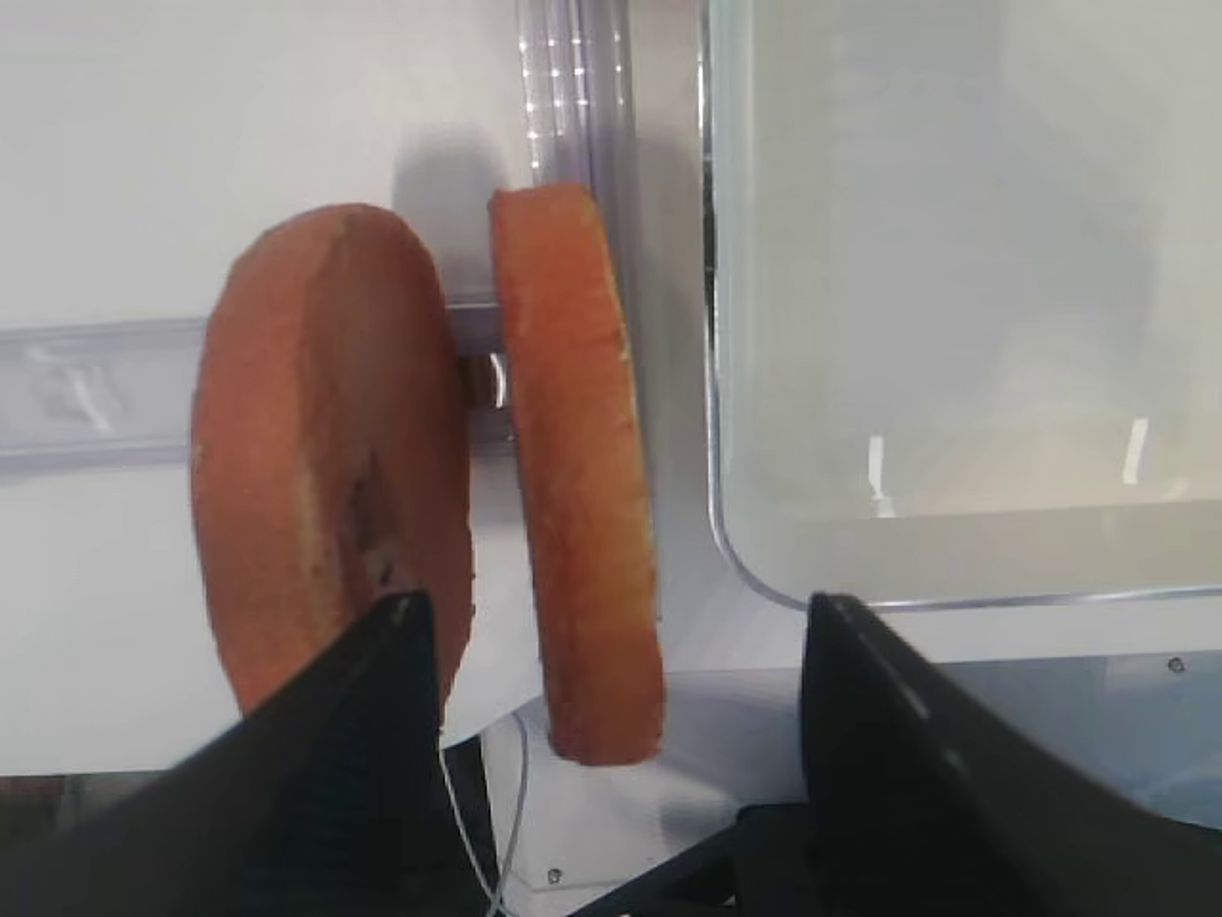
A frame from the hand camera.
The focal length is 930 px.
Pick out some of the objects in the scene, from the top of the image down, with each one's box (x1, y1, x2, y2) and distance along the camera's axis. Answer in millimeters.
clear plastic container: [706, 0, 1222, 608]; 212 mm
clear plastic tube: [0, 302, 512, 476]; 220 mm

